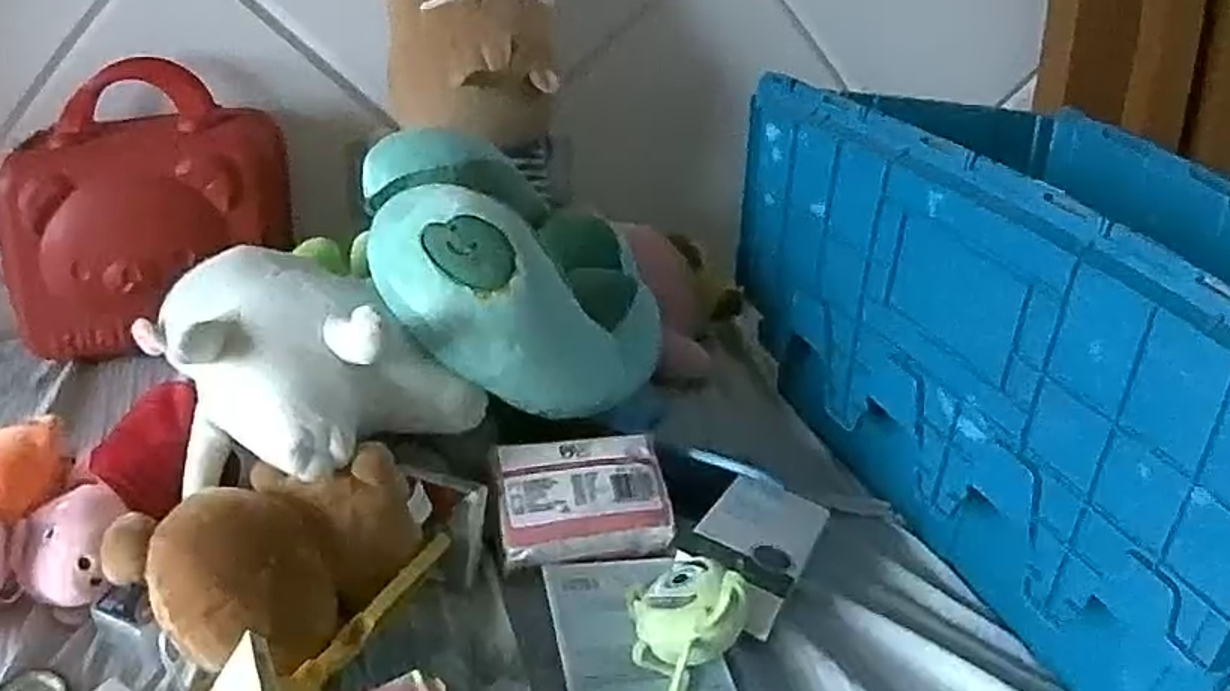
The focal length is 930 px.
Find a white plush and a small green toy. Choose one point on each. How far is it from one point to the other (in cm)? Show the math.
White plush: pixel (308, 370), depth ≈ 54.8 cm
Small green toy: pixel (690, 618), depth ≈ 50.7 cm
Offset in the image plane ≈ 26.5 cm
Depth offset = 54.8 − 50.7 = 4.1 cm
Total distance = √(offset in the image plane² + depth offset²) = √(26.5² + 4.1²) = 26.8 cm
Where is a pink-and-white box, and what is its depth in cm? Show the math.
Location: (585, 498)
Opposite edges: (495, 508), (668, 493)
Size in pixels = √((668 − 495)² + (508 − 493)²) = 174 px
Real size ≈ 11.6 cm
Depth = focal length × real size ÷ size in pixels = 930 × 11.6 ÷ 174 = 62.0 cm
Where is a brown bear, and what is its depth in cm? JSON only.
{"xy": [263, 565], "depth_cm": 49.9}
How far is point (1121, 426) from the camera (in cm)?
41.9
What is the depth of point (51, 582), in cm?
52.1
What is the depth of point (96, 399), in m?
0.806
